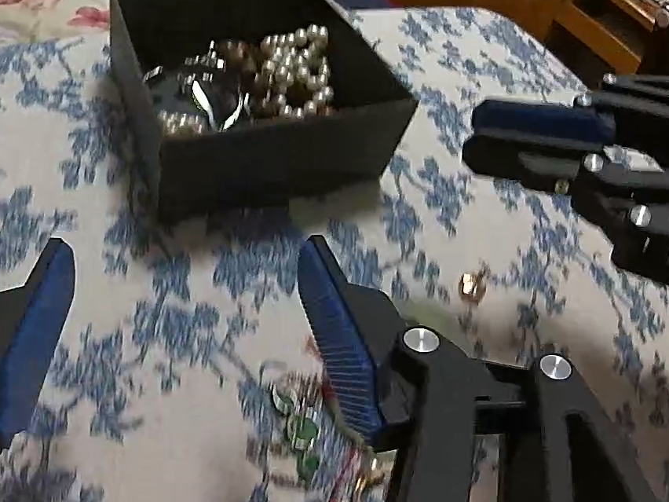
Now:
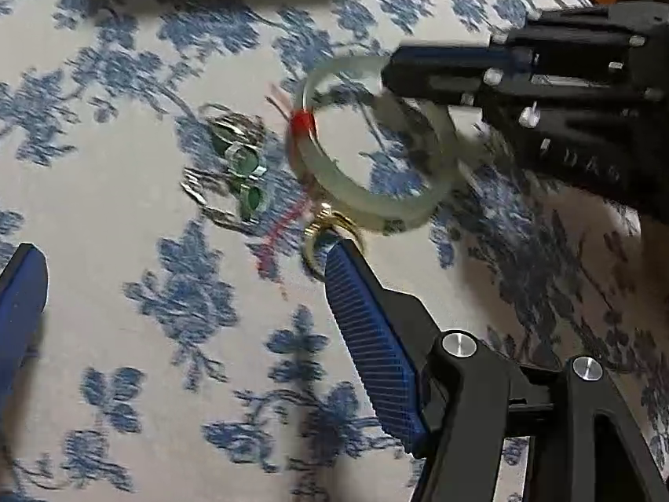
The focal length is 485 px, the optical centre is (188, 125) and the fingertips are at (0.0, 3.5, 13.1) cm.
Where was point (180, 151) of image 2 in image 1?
[244, 419]
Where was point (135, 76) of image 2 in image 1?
[193, 335]
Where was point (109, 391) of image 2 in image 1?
out of view
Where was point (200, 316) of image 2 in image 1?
out of view
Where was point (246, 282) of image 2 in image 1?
out of view
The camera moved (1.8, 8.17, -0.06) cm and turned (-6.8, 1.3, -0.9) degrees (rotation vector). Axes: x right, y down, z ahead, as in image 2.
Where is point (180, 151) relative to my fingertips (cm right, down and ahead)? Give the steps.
Match in image 1: (244, 419)
Lens distortion: too large to triangulate
Estimated depth ≈ 17.0 cm
Right of the camera = (x - centre x) · depth / focal length = (180 - 188) · 17.0 / 485 = -0.3 cm
Down from the camera = (y - centre y) · depth / focal length = (151 - 125) · 17.0 / 485 = 0.9 cm
From the fingertips = (right, down, depth) - fingertips = (-0.3, 0.9, 17.0) - (0.0, 3.5, 13.1) = (-0.3, -2.6, 3.9) cm
If I closed now, would that point be between the fingertips? no
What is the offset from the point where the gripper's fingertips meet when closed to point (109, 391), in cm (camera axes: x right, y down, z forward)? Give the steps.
Match in image 1: out of view, so can't triangulate
Estimated depth ≈ 11.4 cm
Right of the camera ≈ -2.1 cm
Down from the camera ≈ 7.1 cm
From the fingertips = (right, down, depth) - fingertips = (-2.1, 7.1, 11.4) - (0.0, 3.5, 13.1) = (-2.1, 3.6, -1.7) cm
If I closed now, would that point be between the fingertips? no
